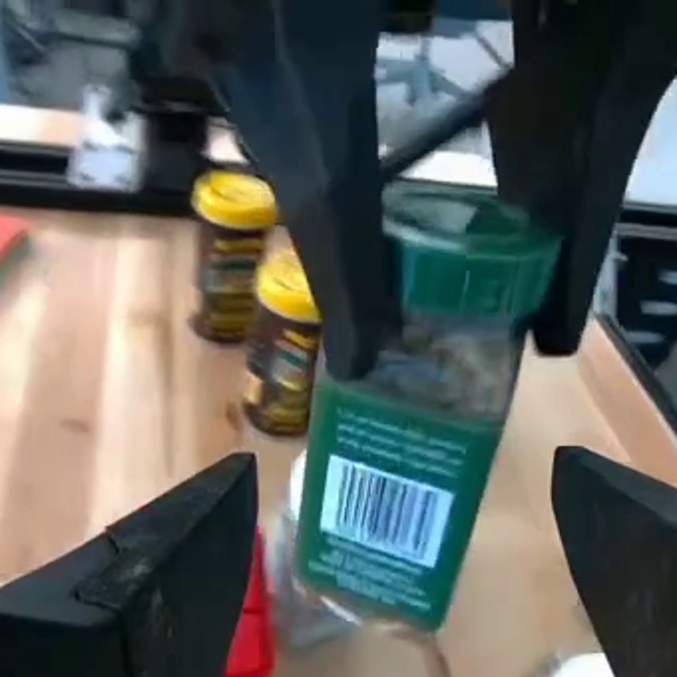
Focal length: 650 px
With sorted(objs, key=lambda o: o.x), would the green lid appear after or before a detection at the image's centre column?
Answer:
after
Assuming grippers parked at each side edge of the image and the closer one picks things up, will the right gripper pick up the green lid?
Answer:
yes
